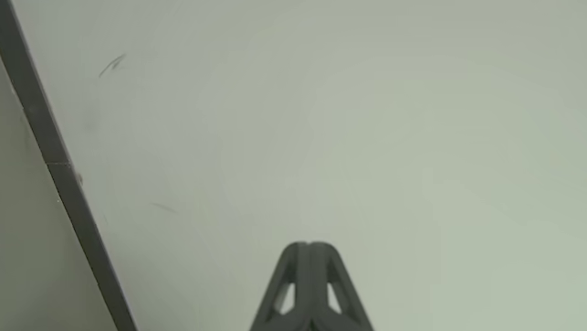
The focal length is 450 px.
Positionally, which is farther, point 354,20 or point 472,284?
point 472,284

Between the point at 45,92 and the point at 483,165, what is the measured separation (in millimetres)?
719

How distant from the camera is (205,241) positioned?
0.807 metres

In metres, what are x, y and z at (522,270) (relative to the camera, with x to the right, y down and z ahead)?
(0.426, 0.193, 0.776)

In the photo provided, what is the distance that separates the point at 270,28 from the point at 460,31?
28.1cm

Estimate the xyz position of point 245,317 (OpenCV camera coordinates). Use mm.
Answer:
(-97, 308, 869)

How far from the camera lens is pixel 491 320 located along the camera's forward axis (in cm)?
84.0

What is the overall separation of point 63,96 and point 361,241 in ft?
1.801

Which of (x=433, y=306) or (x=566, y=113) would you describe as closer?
(x=566, y=113)

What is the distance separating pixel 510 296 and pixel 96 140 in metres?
0.800

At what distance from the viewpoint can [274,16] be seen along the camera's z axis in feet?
2.215

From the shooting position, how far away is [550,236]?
724mm

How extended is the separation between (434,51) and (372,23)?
106 mm

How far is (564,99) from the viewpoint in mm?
642

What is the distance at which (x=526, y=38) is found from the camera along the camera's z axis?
0.629 m

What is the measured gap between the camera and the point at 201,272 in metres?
0.831

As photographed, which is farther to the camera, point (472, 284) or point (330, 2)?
point (472, 284)

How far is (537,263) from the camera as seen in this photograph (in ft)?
2.483

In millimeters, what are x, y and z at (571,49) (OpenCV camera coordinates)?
(390, -162, 615)

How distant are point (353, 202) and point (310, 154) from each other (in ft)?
0.385

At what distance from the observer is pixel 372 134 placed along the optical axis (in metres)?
0.737
